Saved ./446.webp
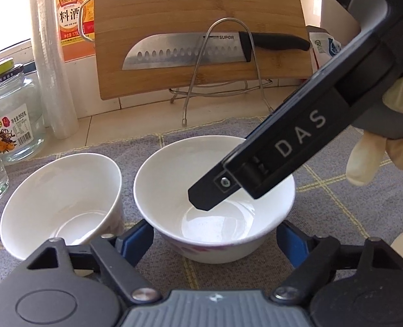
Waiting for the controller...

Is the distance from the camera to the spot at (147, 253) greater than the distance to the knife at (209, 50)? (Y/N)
N
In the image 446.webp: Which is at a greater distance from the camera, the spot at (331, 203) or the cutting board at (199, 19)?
the cutting board at (199, 19)
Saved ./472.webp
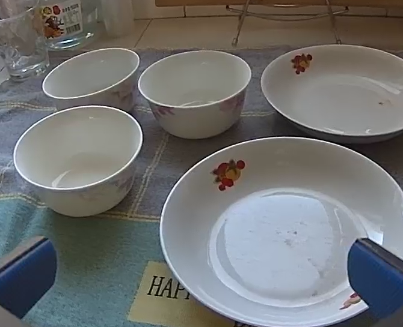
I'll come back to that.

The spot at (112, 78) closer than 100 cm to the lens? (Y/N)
Y
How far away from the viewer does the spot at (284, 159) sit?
37 cm
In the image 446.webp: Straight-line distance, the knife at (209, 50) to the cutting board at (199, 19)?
5 cm
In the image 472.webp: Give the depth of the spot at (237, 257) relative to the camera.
32 cm
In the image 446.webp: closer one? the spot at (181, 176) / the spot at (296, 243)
the spot at (296, 243)
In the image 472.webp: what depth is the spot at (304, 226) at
33 cm
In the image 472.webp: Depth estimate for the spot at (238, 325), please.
28 cm
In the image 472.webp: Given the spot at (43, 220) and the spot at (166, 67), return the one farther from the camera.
the spot at (166, 67)
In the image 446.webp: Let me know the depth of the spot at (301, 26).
36 cm
